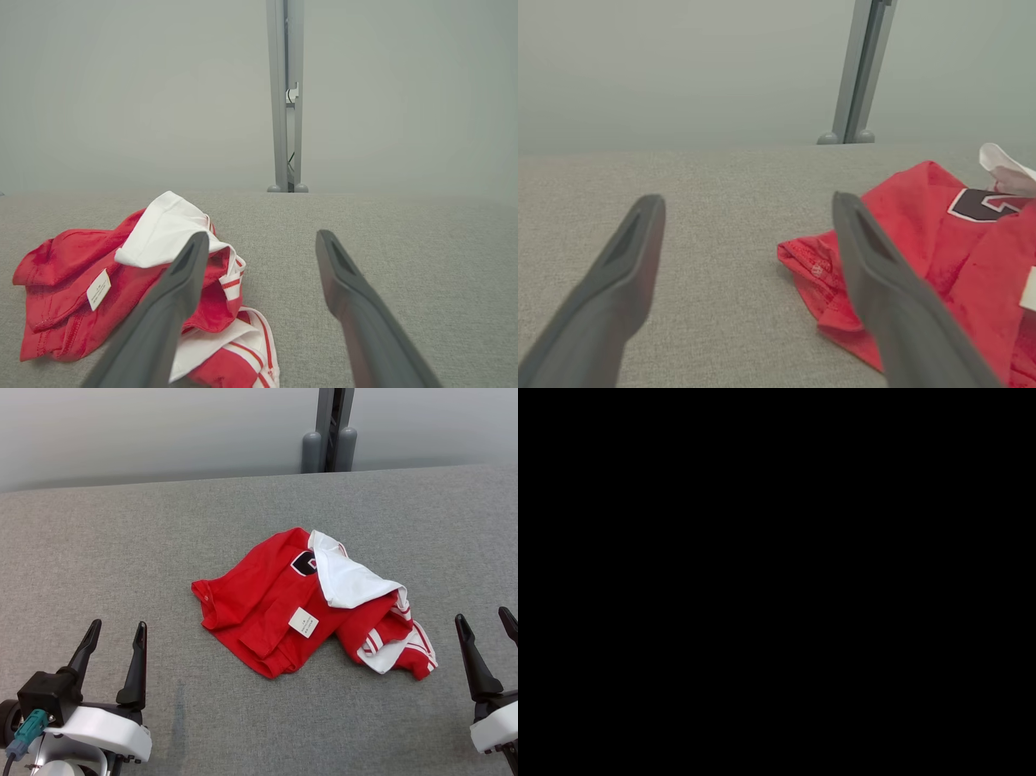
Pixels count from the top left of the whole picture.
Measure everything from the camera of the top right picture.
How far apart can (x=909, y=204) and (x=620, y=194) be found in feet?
0.765

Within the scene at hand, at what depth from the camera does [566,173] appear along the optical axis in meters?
0.380

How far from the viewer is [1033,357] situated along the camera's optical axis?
0.791 feet

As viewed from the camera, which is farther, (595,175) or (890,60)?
(890,60)

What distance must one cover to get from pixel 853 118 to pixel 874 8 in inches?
7.82

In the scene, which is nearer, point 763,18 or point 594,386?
point 594,386

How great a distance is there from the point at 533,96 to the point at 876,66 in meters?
0.566

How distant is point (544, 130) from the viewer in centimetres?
64.7

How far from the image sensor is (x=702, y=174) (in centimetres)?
39.4

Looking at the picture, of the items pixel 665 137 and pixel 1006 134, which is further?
pixel 1006 134

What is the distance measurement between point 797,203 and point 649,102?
1.343ft

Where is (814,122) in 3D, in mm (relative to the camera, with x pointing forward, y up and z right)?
(770, 130, 68)

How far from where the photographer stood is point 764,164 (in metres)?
0.429

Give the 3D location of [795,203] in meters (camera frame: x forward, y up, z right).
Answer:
(0.361, -0.009, 0.016)

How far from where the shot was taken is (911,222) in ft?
0.979

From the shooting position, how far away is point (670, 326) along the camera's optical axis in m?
0.247

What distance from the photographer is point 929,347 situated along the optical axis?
0.223 feet
